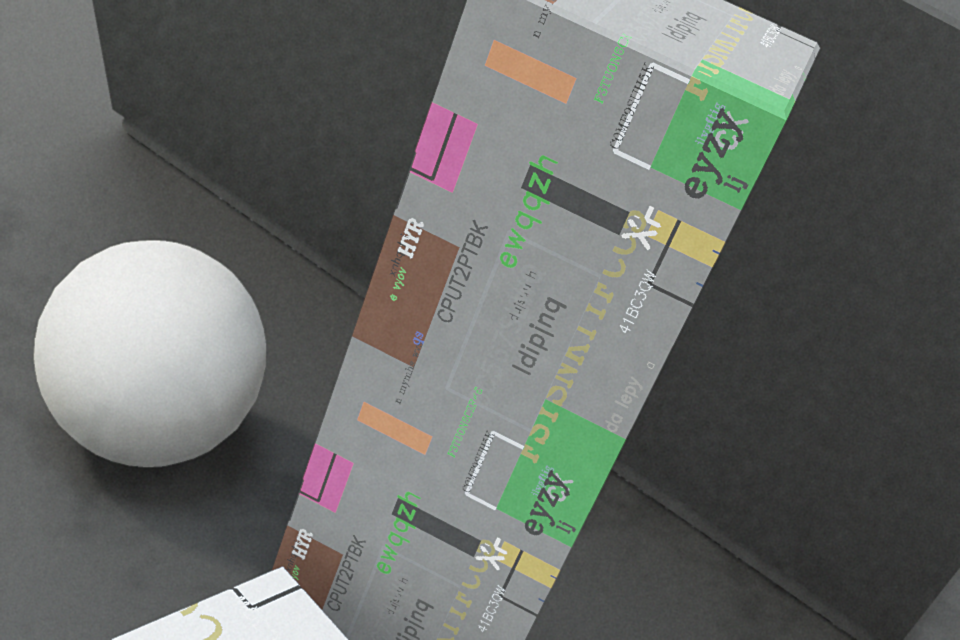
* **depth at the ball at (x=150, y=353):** 32.0cm
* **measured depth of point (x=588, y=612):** 36.5cm
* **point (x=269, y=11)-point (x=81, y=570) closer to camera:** point (x=81, y=570)
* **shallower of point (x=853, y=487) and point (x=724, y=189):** point (x=724, y=189)
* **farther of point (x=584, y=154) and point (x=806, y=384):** point (x=806, y=384)
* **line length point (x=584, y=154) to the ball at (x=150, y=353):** 15.6cm
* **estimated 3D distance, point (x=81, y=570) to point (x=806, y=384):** 17.8cm
